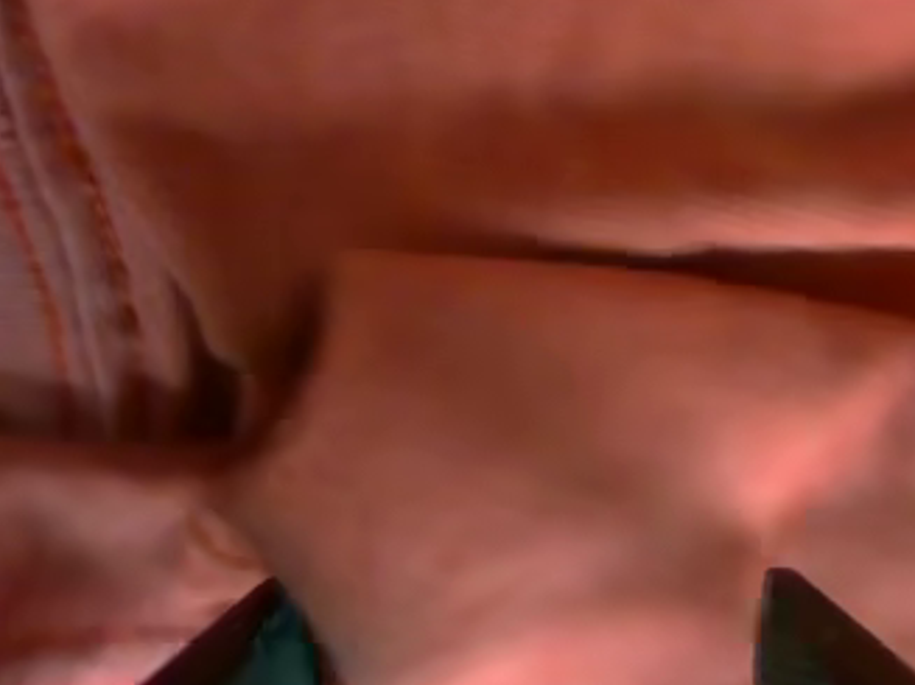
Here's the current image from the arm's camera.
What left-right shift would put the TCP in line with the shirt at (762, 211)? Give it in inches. 1.0 in to the right
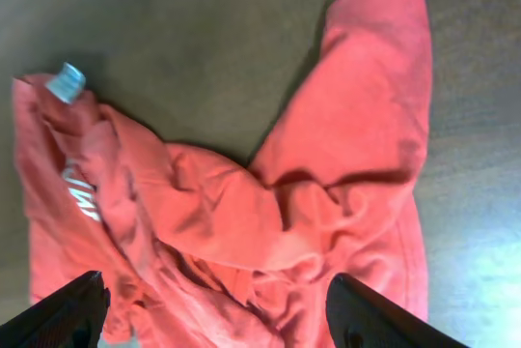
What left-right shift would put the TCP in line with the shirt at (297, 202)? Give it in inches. 2.6 in to the right
